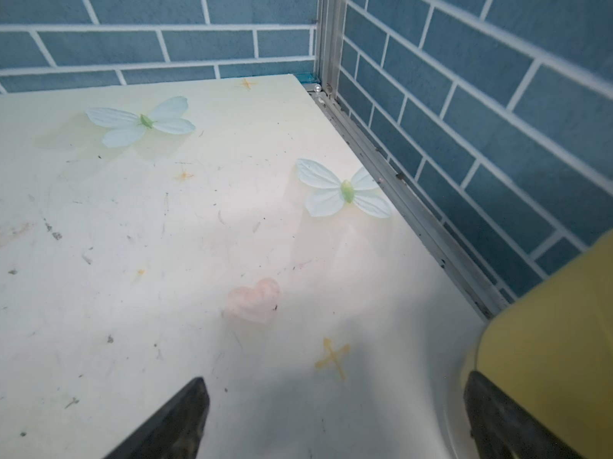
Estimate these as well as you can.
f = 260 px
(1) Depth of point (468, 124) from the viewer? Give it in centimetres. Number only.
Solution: 25.8
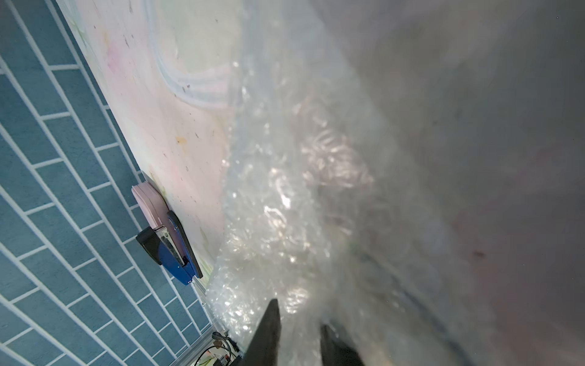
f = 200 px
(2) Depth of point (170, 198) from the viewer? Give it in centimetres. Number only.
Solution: 31.2
